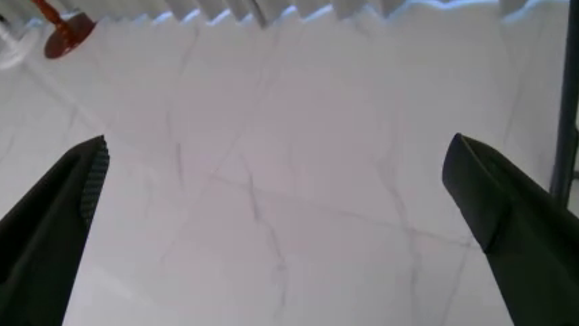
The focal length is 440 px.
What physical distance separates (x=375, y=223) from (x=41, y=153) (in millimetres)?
1626

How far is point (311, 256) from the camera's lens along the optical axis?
1.201 meters

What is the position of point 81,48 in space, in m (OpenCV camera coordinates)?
(-1.230, -0.684, 2.481)

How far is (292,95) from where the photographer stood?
1.591 m

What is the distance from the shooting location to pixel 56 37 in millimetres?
2649

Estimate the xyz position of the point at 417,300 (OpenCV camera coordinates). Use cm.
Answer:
(29.2, 31.9, 104.7)

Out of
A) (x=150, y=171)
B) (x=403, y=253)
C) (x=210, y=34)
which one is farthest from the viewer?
(x=210, y=34)

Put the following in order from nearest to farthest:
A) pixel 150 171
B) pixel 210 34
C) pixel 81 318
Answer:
pixel 81 318
pixel 150 171
pixel 210 34

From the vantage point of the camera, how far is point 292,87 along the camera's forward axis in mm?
1615

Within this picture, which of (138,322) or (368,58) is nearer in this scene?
(138,322)

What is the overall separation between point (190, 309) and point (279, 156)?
0.550 metres

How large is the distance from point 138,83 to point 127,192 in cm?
65.0

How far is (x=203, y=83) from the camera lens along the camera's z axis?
1.831 m

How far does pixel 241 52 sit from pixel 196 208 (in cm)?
76.0

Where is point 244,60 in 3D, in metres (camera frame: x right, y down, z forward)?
(-0.189, -0.427, 1.814)

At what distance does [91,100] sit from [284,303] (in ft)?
4.969

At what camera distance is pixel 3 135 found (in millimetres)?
2220

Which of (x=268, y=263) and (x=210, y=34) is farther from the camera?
(x=210, y=34)

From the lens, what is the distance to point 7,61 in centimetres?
281.7

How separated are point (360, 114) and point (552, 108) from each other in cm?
50.6

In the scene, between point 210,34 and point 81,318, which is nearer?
point 81,318

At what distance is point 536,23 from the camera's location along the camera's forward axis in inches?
54.76

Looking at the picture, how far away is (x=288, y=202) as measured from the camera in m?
1.331
